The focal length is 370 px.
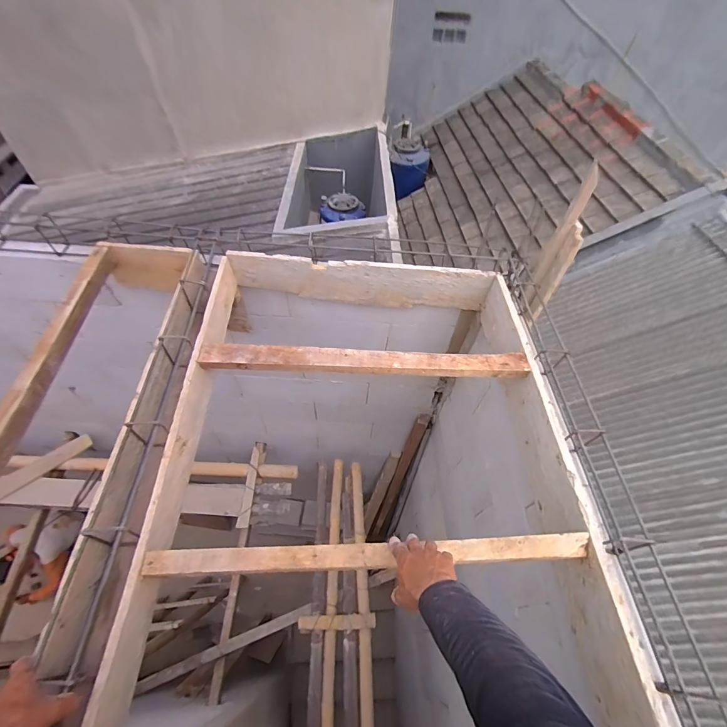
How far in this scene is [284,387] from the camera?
6.086 ft

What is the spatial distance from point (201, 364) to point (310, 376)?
862mm

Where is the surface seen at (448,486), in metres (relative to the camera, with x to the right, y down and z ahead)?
(0.400, 0.580, 1.738)

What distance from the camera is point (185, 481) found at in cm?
82.1

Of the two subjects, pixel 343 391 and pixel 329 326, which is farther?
pixel 343 391

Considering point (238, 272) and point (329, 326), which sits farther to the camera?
point (329, 326)

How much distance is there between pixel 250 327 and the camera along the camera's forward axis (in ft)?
4.54

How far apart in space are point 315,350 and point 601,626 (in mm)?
801

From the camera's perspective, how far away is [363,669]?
5.469 ft

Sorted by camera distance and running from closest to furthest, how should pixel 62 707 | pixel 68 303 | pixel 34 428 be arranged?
pixel 62 707 → pixel 68 303 → pixel 34 428

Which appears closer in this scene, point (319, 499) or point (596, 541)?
point (596, 541)

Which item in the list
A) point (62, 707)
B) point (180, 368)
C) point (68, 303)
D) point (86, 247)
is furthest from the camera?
point (86, 247)

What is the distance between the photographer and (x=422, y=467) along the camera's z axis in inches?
88.15

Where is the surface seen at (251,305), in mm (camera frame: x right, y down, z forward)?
(-400, -206, 1311)

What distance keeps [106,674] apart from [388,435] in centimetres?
165.2

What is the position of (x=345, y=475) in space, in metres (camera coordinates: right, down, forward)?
(-0.104, 0.650, 2.144)

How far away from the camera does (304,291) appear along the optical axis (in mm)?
1233

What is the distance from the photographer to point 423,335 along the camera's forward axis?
1.40 metres

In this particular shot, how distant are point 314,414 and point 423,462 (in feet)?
2.36

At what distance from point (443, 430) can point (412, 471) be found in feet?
2.04

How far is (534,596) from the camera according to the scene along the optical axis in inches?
37.07

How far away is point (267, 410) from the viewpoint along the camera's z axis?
201.8 cm

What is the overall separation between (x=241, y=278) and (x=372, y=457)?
1.58 meters
